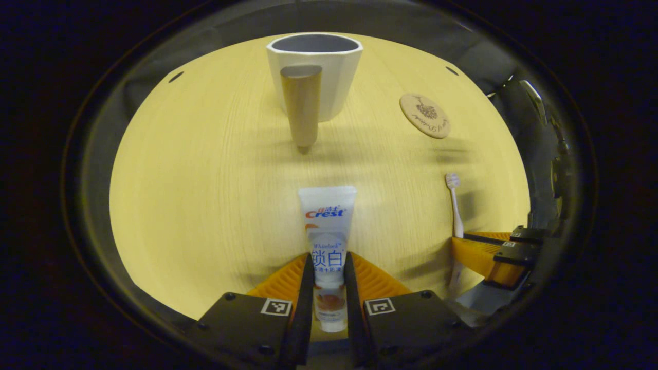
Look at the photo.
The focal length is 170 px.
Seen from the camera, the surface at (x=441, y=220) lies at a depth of 167 millimetres.
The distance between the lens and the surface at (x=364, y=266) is 116 millimetres.
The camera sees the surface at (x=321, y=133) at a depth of 170 millimetres.
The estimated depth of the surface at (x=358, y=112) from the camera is 182 millimetres.
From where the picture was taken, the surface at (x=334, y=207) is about 142 millimetres away.
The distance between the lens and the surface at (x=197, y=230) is 134 millimetres.
